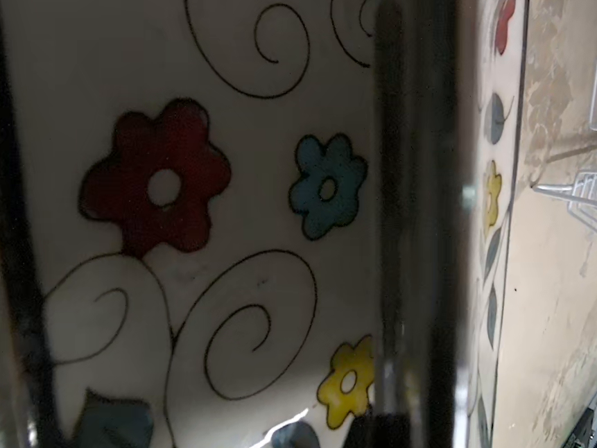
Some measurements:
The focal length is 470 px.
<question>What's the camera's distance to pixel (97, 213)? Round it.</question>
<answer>13 centimetres.</answer>
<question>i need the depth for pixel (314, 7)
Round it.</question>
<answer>15 centimetres.</answer>
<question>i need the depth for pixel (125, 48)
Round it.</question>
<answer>12 centimetres.</answer>
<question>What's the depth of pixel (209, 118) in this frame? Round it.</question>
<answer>14 centimetres.</answer>
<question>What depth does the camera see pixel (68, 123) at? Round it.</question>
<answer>12 centimetres.</answer>
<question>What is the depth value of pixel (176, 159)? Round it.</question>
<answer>14 centimetres.</answer>
